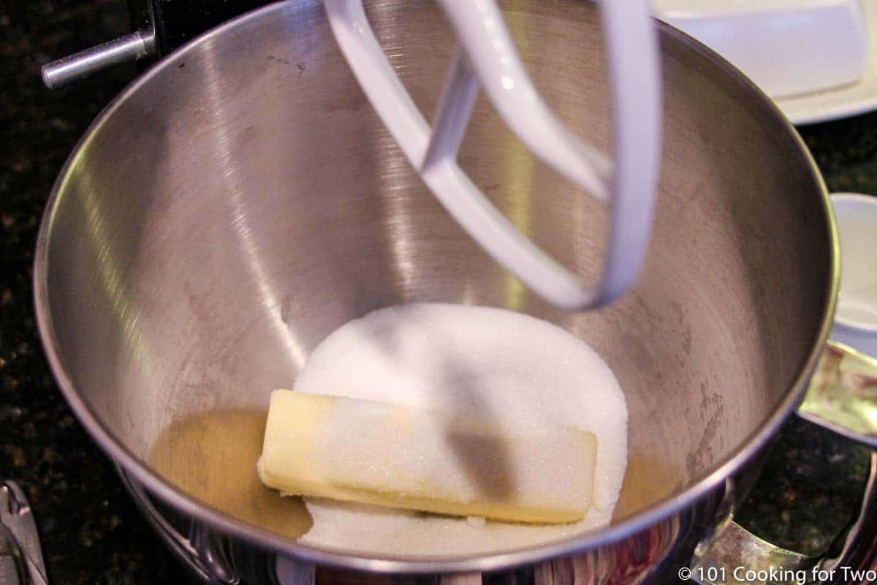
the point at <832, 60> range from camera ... 0.612 meters
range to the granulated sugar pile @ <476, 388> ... 0.505 meters
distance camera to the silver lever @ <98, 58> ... 0.480 meters
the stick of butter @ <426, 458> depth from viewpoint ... 0.458 meters
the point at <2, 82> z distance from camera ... 0.618 meters
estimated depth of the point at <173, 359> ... 0.470 meters
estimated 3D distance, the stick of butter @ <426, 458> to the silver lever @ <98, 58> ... 0.187 meters
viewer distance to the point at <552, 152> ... 0.328 meters
